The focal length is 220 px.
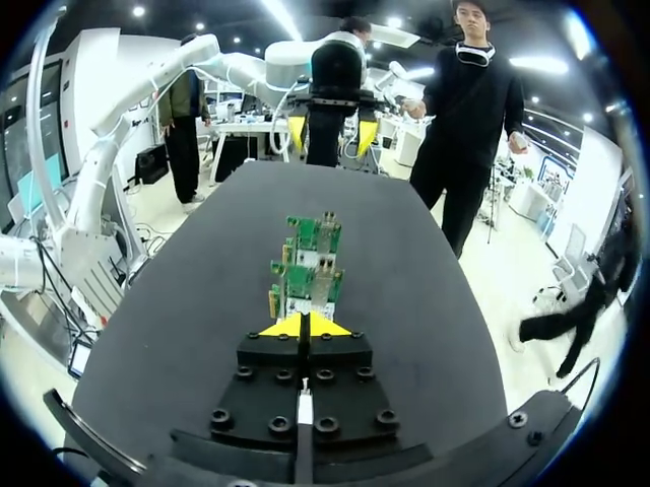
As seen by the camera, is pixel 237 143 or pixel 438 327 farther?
pixel 237 143

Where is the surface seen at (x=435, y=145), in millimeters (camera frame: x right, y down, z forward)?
(596, -446, 856)

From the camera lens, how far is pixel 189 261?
37.1 cm

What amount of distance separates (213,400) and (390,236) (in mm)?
468

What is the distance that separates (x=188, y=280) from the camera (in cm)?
33.3

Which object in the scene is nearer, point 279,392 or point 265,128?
point 279,392

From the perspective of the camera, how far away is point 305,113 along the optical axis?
233mm

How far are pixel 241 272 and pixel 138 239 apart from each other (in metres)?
1.476

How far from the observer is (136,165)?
7.543 ft

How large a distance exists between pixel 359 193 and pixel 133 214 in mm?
2515

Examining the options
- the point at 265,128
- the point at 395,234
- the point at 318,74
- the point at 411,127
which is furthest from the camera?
the point at 411,127

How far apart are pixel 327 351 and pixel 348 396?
0.069ft

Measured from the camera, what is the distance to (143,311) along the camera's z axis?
263 millimetres

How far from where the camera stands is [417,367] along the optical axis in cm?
23.5

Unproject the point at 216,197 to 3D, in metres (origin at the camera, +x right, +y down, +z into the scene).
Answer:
(-0.282, -0.117, 0.581)

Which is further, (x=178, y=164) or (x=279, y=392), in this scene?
(x=178, y=164)

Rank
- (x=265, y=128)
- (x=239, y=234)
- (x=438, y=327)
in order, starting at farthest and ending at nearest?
(x=265, y=128) → (x=239, y=234) → (x=438, y=327)

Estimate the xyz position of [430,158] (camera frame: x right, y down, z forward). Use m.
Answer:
(0.586, -0.392, 0.909)

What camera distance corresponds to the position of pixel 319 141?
0.341 m

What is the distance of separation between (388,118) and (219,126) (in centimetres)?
405.6

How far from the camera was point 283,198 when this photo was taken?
589mm

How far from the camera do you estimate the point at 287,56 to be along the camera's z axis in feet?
1.023

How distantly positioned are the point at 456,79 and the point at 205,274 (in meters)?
1.157
